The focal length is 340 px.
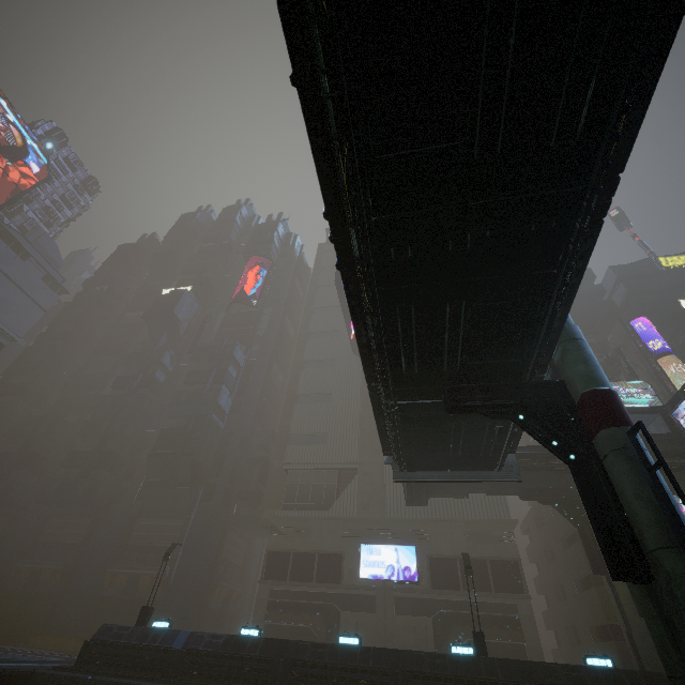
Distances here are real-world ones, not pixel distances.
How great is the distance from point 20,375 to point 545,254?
7765 cm

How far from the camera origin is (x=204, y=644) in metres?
18.8

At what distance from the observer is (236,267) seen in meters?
73.9

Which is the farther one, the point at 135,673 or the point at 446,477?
the point at 135,673

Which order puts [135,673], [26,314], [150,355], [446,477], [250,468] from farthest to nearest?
[26,314]
[150,355]
[250,468]
[135,673]
[446,477]

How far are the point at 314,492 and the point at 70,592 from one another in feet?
87.8

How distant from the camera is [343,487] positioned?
38.1 metres

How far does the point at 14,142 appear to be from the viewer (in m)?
57.1

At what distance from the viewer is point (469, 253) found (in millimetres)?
7344

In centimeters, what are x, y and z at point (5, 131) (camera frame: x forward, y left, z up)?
(5594, 5498, 3452)

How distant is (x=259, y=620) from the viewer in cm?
3089

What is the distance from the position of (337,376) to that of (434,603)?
27192mm

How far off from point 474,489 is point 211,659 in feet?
61.8

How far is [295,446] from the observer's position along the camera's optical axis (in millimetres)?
42031

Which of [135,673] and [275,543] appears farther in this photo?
[275,543]

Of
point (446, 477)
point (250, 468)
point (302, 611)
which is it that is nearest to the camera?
point (446, 477)

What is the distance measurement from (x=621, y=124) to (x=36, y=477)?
6400 centimetres

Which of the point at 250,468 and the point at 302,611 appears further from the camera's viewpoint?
the point at 250,468

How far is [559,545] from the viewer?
30734mm

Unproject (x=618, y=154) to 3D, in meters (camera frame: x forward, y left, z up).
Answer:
(6.46, -5.20, 3.55)

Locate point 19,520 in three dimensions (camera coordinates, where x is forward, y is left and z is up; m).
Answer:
(42.12, 39.69, -21.92)

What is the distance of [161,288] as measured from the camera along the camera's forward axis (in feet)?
237

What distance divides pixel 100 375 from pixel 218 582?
3979 cm
